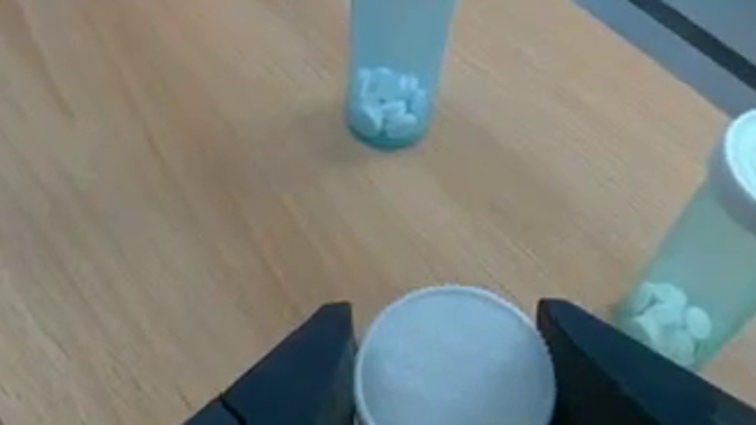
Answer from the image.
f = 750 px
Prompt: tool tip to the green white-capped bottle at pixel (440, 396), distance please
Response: Roughly 0.7 in.

